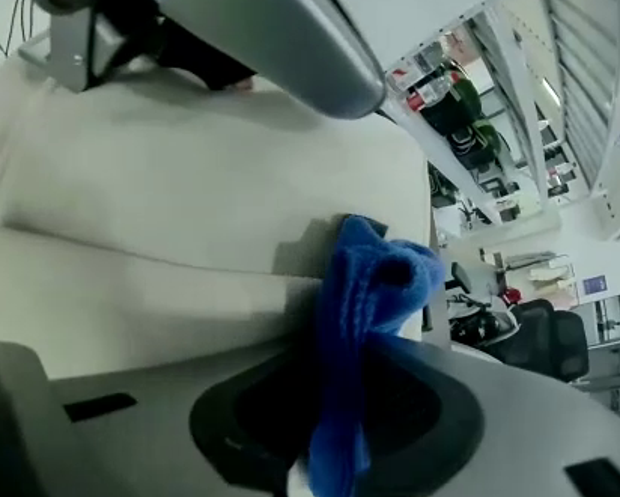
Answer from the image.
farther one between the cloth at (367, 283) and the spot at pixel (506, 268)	spot at pixel (506, 268)
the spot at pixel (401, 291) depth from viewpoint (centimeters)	9.3
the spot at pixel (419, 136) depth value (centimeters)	75.0
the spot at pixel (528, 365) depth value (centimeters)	69.6
